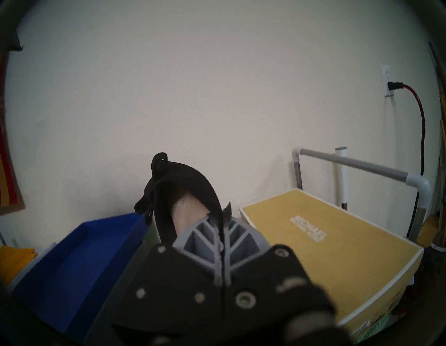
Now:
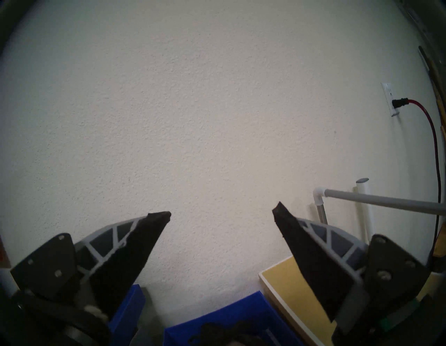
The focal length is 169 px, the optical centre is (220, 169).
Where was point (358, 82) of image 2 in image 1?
[356, 60]
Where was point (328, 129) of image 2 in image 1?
[318, 99]
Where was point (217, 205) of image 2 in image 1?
[213, 153]
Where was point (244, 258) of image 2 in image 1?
[231, 198]
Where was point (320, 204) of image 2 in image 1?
[297, 161]
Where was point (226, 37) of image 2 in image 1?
[233, 7]
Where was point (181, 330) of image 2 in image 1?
hidden
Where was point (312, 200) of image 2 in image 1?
[291, 158]
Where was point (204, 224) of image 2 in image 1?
[201, 168]
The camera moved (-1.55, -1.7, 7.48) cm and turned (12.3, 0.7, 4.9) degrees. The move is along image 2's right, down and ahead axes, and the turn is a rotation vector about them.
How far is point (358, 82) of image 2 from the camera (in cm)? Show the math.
Same point in image 1: (356, 60)
Lens distortion: too large to triangulate
Depth by eye ≈ 40.0 cm
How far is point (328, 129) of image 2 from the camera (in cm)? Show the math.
Same point in image 1: (318, 99)
Lens distortion: too large to triangulate
Depth by eye ≈ 36.9 cm
